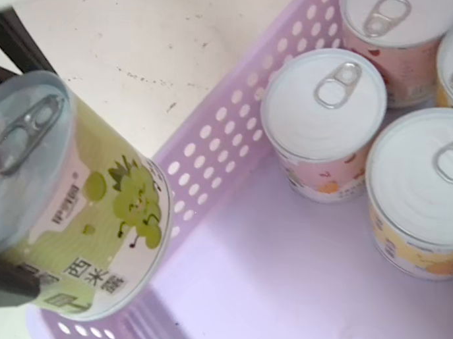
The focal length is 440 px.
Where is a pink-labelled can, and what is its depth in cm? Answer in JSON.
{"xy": [325, 97], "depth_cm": 27.8}
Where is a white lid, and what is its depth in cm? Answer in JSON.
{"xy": [448, 199], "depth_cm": 22.9}
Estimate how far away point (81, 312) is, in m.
0.183
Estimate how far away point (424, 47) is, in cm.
27.0
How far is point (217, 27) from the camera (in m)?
0.412
